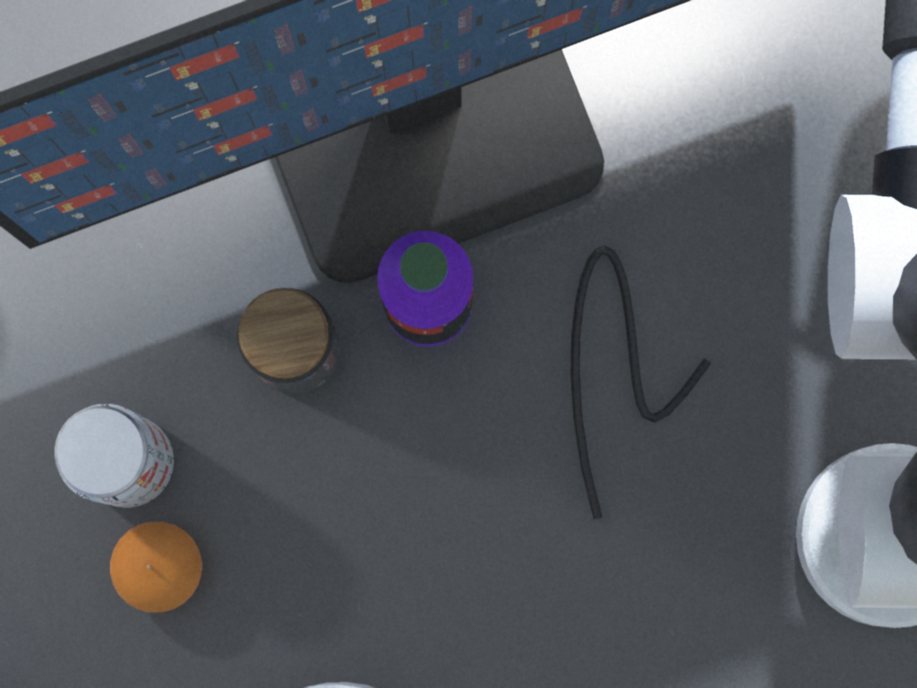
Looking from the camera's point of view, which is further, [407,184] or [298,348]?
[407,184]

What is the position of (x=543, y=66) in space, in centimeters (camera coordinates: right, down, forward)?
(6.1, -19.8, 158.4)

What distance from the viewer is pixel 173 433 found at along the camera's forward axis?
61.66 inches

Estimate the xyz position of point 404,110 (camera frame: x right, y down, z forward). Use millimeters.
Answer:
(-37, -161, 1523)

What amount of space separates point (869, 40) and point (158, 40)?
2.154 feet

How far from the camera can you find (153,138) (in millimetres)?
1294

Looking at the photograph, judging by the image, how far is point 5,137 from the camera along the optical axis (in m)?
1.17

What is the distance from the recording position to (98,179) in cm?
134.2

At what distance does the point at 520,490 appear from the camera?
1562 millimetres

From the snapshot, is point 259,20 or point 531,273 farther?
point 531,273

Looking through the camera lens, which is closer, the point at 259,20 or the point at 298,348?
the point at 259,20

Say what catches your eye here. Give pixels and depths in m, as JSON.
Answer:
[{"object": "jar", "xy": [114, 456], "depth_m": 1.438}]

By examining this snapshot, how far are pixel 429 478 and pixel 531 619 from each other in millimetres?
122

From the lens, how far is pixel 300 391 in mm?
1553

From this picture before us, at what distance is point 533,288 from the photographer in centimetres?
157.7

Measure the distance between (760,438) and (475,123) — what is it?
0.30 meters

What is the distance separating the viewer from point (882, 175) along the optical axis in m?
1.29

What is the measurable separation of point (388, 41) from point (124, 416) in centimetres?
32.7
